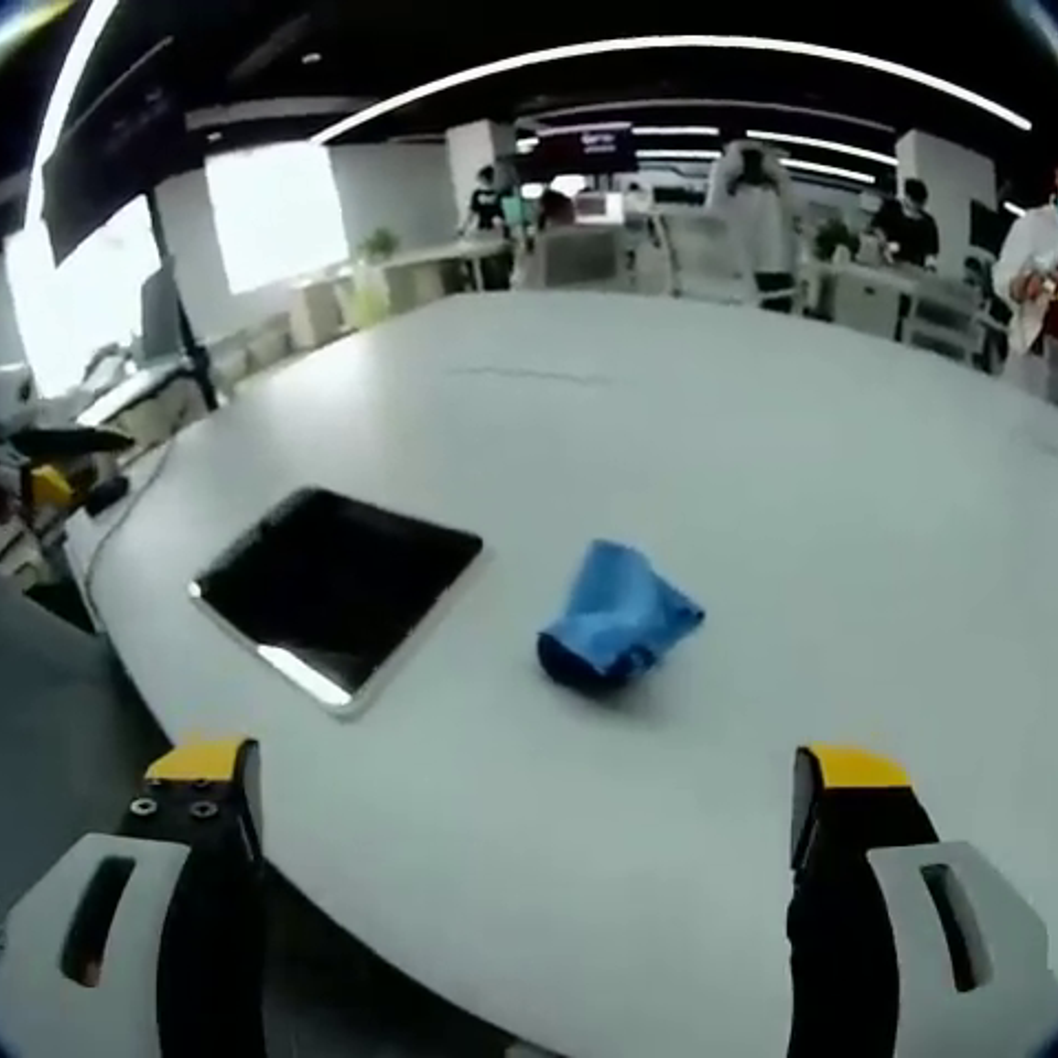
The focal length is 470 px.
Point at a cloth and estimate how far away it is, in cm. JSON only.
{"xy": [620, 620], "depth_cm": 22.1}
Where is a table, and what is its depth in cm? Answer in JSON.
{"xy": [772, 441], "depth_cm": 40.8}
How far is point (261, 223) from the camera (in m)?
3.426
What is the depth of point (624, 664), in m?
0.202
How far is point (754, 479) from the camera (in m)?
0.362
